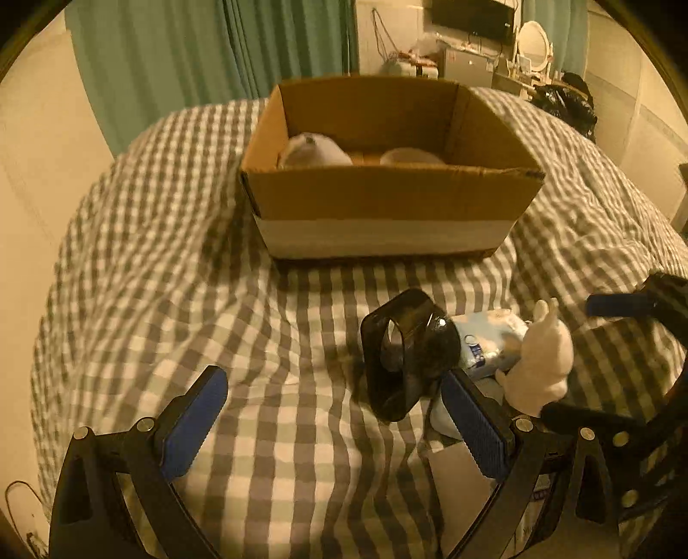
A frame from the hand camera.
What is the Euclidean distance between pixel <197, 97> and pixel <477, 452> in cm? Format: JSON Answer: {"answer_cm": 156.1}
Estimate the distance between the camera and pixel <352, 99>. (in cm) Format: JSON Answer: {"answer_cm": 24.0}
does pixel <477, 452> sit closer to the lens than pixel <450, 309> does
Format: JSON Answer: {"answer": true}
Give the depth of pixel <502, 433> relative to the camera. (in cm) Format: JSON Answer: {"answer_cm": 6.0}
